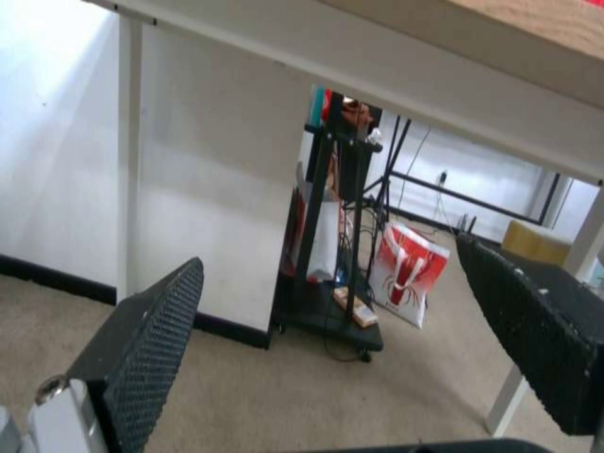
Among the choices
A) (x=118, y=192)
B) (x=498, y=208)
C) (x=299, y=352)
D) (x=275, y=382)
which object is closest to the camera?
(x=118, y=192)

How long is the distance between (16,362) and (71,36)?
0.617 metres

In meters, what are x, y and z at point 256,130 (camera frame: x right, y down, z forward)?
(-0.123, -0.204, 0.816)

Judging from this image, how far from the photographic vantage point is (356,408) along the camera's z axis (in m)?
0.907

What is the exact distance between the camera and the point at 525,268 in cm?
8.5

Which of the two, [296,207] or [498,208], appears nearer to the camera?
[296,207]

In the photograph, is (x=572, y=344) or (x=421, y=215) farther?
(x=421, y=215)

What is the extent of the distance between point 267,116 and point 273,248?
0.284 meters

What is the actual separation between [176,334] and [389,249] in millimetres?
1353

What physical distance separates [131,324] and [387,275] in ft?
4.519

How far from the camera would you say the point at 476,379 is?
120.4 cm

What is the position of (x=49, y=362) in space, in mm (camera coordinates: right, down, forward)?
(-630, 243, 749)

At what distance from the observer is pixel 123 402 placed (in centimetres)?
6.7

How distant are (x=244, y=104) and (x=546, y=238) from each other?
1.846m

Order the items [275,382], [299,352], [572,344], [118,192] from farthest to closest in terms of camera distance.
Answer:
[299,352] > [275,382] > [118,192] > [572,344]

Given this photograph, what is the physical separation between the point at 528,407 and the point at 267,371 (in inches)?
38.75

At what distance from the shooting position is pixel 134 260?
2.817ft

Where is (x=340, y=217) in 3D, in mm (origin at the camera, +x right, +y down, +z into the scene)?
(147, -42, 1174)

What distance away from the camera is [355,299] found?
119.7cm

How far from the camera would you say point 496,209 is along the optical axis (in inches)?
109.63

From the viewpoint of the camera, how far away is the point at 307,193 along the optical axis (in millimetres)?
1121

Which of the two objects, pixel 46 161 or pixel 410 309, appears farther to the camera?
pixel 410 309

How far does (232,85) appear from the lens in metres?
0.786
